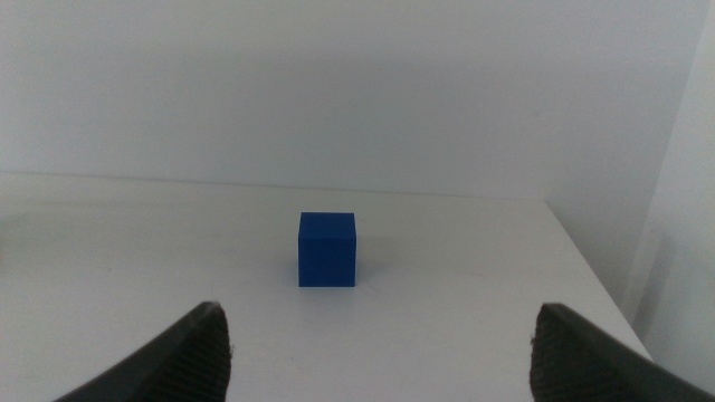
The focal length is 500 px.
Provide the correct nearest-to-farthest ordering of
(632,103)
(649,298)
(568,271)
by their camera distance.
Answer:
(568,271)
(632,103)
(649,298)

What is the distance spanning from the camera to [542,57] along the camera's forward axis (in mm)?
586

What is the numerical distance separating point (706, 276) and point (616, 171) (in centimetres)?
16.0

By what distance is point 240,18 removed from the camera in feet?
1.933

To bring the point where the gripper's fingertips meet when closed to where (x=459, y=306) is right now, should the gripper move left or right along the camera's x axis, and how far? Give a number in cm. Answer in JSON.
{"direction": "right", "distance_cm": 8.7}

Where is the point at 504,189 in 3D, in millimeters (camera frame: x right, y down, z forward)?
(200, -19, 655)

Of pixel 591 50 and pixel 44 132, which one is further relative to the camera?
pixel 44 132

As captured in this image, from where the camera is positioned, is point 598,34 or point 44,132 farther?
point 44,132

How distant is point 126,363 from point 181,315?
0.344 m

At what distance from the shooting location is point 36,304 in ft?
1.360

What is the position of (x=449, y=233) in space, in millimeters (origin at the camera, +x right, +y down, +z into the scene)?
(112, 34, 564)

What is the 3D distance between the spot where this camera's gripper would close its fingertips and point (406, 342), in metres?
0.283

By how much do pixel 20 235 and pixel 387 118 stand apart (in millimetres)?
423

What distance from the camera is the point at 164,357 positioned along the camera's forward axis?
0.087 metres

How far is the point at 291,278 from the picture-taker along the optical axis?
18.42 inches

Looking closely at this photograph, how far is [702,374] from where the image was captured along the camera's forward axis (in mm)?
531

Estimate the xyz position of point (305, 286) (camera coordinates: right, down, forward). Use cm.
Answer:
(-4.0, 7.5, 45.4)

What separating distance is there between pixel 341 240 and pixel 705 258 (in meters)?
0.401

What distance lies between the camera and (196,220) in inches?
22.41

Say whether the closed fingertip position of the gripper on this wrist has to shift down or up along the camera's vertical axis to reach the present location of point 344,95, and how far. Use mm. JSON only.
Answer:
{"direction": "up", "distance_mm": 165}

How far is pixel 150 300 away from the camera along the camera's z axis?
0.426 m

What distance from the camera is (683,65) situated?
57.6 centimetres

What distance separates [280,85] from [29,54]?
311 mm

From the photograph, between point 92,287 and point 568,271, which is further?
point 568,271

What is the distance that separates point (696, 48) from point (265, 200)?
52.9cm

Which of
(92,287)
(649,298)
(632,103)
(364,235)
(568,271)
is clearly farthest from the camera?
(649,298)

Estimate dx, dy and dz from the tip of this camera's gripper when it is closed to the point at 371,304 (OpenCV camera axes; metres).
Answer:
(0.011, 0.055, 0.315)
